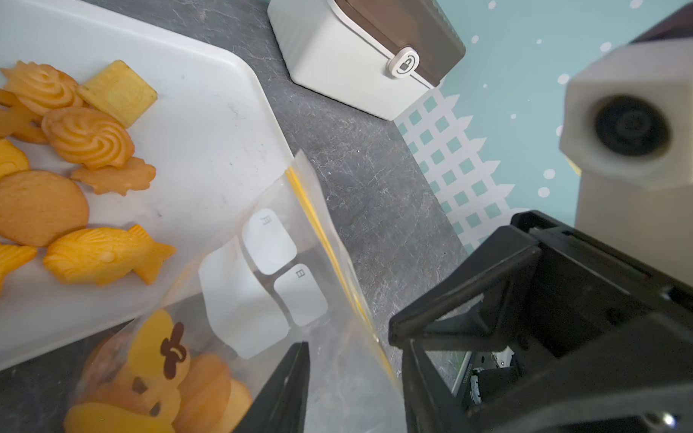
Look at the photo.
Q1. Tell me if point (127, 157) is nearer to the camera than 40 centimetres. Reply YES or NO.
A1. YES

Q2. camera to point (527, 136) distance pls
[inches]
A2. 21.1 inches

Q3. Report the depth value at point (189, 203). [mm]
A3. 230 millimetres

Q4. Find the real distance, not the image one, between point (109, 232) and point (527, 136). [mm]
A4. 681 millimetres

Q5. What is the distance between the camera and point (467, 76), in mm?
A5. 590 millimetres

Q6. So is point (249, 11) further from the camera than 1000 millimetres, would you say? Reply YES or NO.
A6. NO

